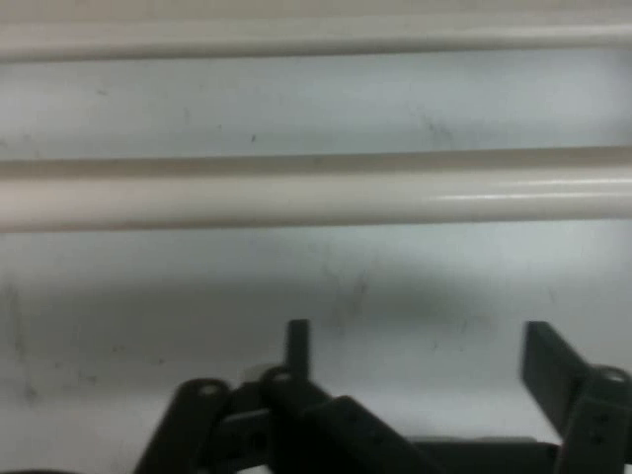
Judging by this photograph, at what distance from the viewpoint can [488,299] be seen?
10.61 inches

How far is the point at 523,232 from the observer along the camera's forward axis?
27.9cm

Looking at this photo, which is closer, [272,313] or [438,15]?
[438,15]

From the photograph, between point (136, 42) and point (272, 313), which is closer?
point (136, 42)

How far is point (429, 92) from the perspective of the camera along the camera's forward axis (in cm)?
30.1

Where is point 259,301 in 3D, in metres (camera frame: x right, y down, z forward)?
(-0.026, 0.030, 0.271)

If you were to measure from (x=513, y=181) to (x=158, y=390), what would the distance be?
178 millimetres

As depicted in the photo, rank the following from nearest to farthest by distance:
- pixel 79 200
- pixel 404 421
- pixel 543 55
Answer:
pixel 79 200, pixel 404 421, pixel 543 55

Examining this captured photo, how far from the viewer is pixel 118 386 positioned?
0.261 m

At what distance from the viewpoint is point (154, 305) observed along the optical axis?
0.891 feet

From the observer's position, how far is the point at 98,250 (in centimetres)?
28.0

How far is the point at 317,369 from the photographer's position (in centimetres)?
26.1

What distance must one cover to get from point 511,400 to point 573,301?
5.3cm

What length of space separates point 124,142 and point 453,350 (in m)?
0.185

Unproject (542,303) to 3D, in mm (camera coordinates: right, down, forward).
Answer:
(101, 30, 269)

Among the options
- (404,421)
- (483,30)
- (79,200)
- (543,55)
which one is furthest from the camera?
(543,55)

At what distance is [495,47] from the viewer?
13.5 cm

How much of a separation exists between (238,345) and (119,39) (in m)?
0.161

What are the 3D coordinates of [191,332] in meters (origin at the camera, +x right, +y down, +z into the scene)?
(-0.056, 0.043, 0.268)

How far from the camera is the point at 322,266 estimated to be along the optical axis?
276 mm

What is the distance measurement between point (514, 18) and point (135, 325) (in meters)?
0.205

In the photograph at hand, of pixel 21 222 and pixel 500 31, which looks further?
pixel 21 222
